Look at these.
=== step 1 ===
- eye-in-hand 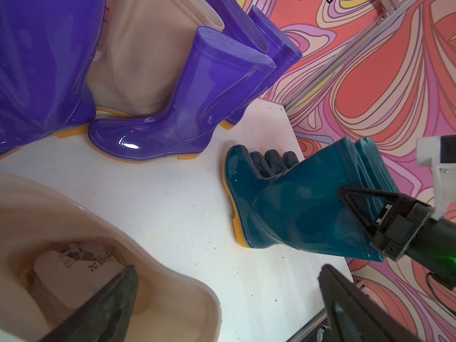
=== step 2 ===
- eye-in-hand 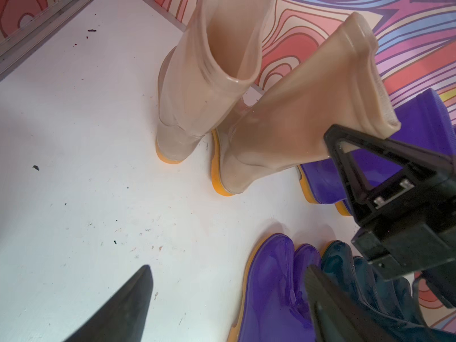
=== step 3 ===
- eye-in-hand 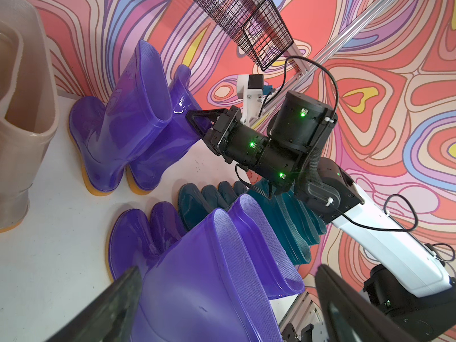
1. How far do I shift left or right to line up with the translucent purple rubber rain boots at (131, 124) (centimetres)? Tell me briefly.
Probably 14.1 centimeters left.
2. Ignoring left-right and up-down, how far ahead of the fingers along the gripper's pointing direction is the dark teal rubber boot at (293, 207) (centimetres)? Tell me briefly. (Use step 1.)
23.0 centimeters along the approach axis.
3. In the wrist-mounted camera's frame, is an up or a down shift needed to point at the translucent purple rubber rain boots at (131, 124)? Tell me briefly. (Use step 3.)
Up.
